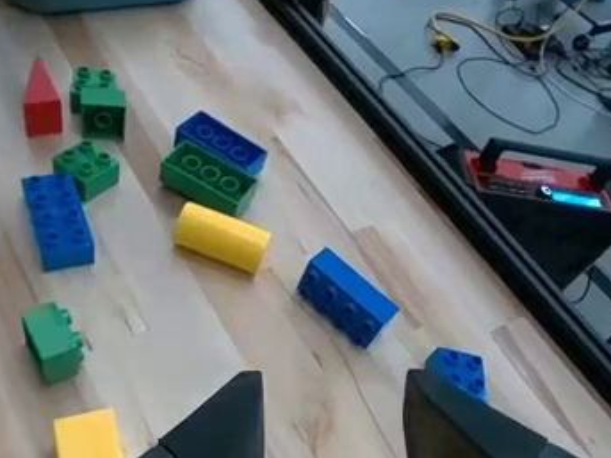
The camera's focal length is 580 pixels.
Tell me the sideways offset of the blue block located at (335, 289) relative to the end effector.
Right by 2.8 cm
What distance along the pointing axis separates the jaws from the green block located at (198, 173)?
32.9 cm
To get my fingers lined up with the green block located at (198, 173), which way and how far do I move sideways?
Left by 6.6 cm
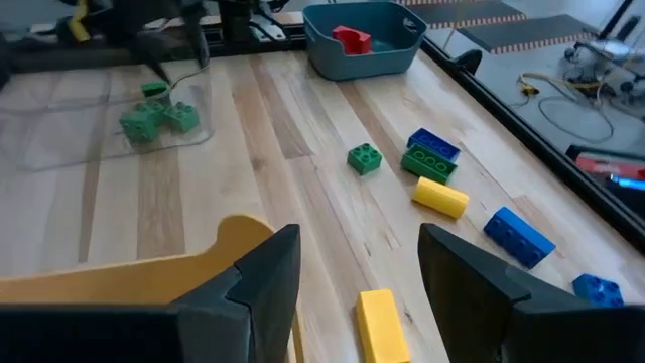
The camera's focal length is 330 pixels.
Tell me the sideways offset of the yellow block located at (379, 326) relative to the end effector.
Right by 3.3 cm
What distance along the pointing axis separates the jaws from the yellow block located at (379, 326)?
11.4 cm
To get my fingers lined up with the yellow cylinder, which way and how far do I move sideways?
Right by 11.7 cm
